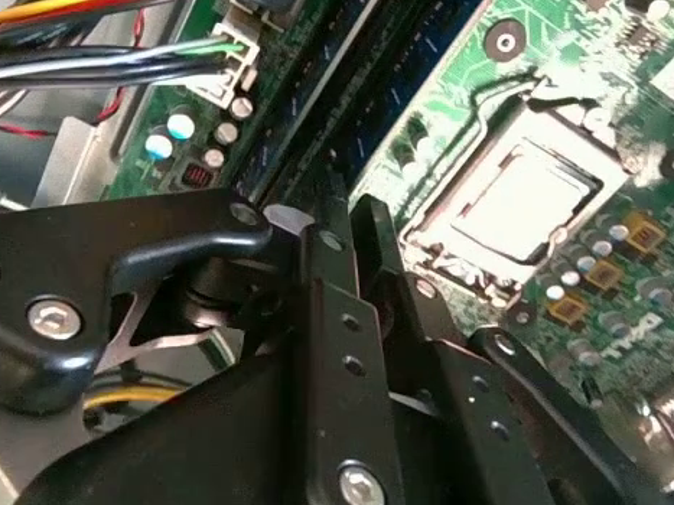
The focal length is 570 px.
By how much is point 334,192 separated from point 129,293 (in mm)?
73

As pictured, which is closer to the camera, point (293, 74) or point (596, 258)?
point (293, 74)

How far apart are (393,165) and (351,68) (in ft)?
0.120

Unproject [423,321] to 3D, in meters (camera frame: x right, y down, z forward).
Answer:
(0.017, 0.014, 0.115)

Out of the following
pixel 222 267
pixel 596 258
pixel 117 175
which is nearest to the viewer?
pixel 222 267

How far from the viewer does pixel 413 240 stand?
0.645ft

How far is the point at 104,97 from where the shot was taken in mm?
175

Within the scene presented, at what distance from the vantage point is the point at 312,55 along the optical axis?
154mm

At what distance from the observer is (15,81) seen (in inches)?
4.22

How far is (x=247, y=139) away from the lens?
0.167 meters

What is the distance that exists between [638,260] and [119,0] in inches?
7.46

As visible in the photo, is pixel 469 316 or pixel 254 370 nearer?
pixel 254 370

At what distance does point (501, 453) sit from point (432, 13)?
0.111 m

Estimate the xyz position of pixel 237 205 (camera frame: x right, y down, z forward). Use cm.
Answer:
(-2.0, -1.0, 11.6)

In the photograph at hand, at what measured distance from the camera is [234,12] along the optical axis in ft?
0.462

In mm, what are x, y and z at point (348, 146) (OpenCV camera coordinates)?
(3, -31, 165)

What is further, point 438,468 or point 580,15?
point 580,15

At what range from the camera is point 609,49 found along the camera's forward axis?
16.7cm

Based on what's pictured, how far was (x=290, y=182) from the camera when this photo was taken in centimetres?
17.6

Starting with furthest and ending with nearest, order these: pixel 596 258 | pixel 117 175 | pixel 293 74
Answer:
pixel 596 258 → pixel 117 175 → pixel 293 74

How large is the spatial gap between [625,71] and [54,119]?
0.177 m

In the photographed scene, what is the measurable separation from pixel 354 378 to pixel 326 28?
10.3 cm

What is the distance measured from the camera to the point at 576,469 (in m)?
0.102
